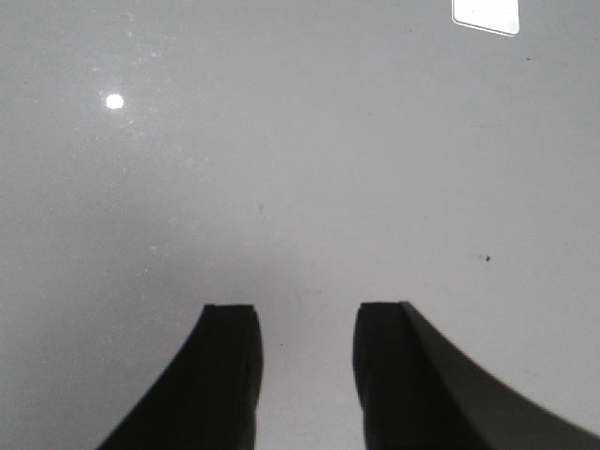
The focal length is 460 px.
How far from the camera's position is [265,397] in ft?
0.814

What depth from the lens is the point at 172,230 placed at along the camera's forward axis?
269mm

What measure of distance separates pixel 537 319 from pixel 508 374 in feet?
0.137

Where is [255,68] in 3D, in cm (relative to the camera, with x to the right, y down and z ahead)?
(-2.8, -9.9, 31.7)

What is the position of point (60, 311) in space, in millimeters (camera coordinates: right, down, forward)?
(-124, 51, 244)

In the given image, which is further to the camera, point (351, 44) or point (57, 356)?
point (351, 44)

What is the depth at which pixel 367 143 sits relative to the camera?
1.028ft

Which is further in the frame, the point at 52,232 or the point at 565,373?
the point at 565,373

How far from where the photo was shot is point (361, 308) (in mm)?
105

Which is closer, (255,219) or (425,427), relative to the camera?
(425,427)

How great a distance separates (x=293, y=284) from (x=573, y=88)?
0.905 ft

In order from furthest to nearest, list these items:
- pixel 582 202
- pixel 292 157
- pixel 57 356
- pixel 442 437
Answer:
1. pixel 582 202
2. pixel 292 157
3. pixel 57 356
4. pixel 442 437

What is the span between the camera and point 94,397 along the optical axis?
234 mm

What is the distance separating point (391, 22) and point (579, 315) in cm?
24.3

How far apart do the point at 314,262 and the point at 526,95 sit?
21.6 centimetres

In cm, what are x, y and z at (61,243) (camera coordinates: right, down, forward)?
(-12.9, 1.6, 25.5)

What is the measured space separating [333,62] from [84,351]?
0.242 meters

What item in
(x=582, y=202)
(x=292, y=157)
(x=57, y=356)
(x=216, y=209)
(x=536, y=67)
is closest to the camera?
(x=57, y=356)

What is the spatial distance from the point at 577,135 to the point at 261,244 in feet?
0.839

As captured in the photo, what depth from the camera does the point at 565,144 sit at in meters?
0.345

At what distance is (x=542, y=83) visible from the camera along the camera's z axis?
0.361 metres

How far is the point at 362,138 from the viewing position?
12.35 inches

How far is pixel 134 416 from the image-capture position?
0.071 metres
